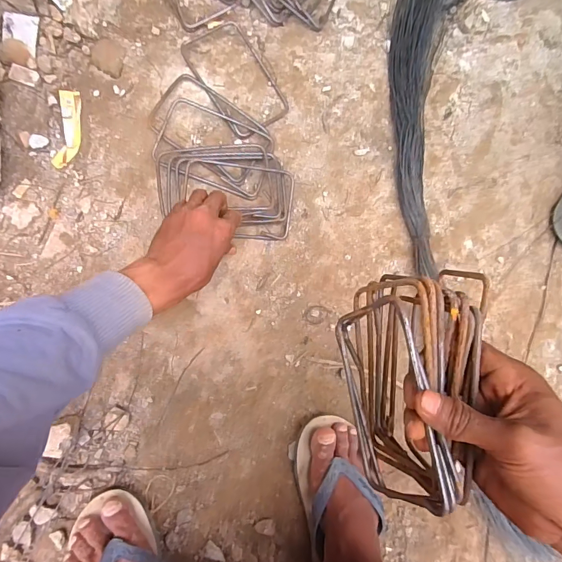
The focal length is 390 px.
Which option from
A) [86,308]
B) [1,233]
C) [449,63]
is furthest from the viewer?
[449,63]

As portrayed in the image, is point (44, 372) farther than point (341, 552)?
No

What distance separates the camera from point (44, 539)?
46.1 centimetres

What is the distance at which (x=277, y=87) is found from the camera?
58.1cm

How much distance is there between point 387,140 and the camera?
0.599 meters

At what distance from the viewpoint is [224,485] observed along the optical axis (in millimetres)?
503

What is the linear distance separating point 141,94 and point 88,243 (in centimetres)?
21.9

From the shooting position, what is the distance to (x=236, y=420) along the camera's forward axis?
513 mm

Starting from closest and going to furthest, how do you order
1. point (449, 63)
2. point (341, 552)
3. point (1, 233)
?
point (341, 552)
point (1, 233)
point (449, 63)

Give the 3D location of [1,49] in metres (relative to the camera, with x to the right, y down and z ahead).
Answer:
(-0.371, -0.304, 0.520)

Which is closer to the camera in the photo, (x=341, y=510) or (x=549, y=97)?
(x=341, y=510)

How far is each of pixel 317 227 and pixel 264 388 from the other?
0.238m

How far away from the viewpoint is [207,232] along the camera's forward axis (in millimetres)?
405

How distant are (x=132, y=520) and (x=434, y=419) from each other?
1.326 ft

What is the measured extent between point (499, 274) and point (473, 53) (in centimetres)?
35.1

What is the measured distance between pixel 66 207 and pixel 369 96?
0.460 m

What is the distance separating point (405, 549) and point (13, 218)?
2.289 feet

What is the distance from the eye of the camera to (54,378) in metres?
0.275

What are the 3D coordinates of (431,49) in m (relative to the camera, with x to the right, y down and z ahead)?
(0.231, -0.353, 0.631)

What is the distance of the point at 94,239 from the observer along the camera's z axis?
0.514 m

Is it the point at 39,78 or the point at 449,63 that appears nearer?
the point at 39,78

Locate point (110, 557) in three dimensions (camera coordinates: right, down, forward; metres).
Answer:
(-0.196, 0.319, 0.425)

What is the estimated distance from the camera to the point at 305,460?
1.621 ft
